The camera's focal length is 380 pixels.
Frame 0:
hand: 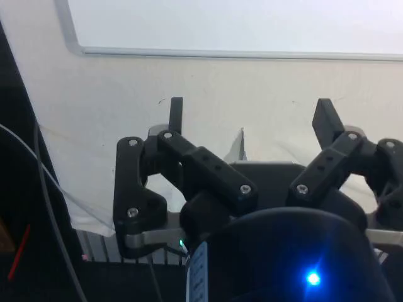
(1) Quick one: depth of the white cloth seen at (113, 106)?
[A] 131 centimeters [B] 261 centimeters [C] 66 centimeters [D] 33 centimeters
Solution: C
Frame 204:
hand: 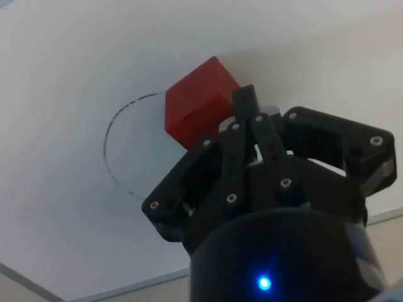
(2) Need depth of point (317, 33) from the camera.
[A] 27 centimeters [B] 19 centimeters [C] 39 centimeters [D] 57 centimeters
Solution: A
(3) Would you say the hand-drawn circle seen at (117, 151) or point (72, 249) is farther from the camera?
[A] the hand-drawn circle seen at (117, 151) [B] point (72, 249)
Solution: B
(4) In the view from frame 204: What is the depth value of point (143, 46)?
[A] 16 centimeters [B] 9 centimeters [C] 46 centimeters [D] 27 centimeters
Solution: D
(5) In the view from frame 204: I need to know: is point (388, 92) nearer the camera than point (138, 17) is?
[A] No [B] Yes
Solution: A
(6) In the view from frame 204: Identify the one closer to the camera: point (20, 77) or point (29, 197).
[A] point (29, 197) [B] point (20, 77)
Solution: B
